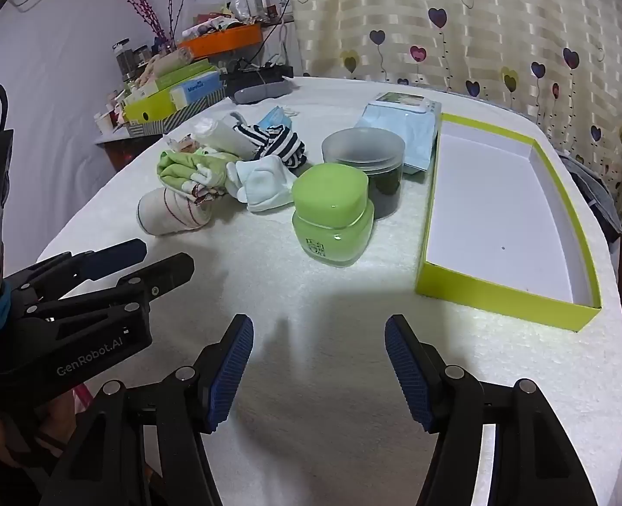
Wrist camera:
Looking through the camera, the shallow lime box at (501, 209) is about 21.4 cm away.
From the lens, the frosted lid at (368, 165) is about 18.5 cm away.
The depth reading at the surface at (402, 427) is 11.9 cm.
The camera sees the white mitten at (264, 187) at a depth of 21.5 cm.
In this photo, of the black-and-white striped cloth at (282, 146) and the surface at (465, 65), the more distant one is the surface at (465, 65).
